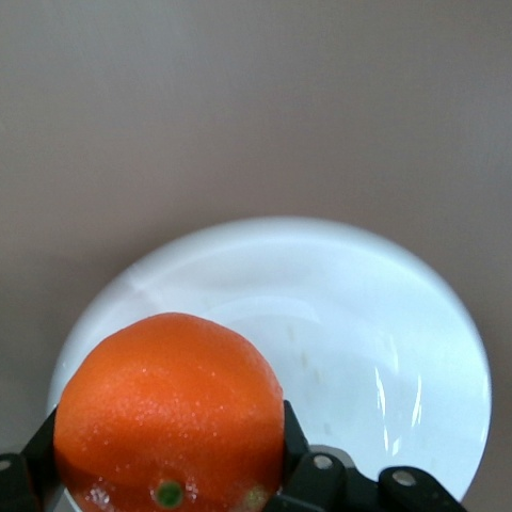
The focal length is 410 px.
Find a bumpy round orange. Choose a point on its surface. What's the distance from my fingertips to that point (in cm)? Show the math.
Where the fingertips would meet: pixel (174, 416), depth ≈ 16.4 cm
Bumpy round orange: pixel (170, 416), depth ≈ 11.1 cm
Forward = object depth − fingertip depth = 11.1 − 16.4 = -5.3 cm
Right of the fingertips ≈ 0.2 cm
Down from the fingertips ≈ -2.0 cm
Distance = √(forward² + right² + down²) = √((-5.3)² + 0.2² + (-2.0)²) = 5.7 cm
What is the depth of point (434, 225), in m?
0.232
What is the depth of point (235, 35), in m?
0.202
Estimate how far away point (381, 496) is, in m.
0.102
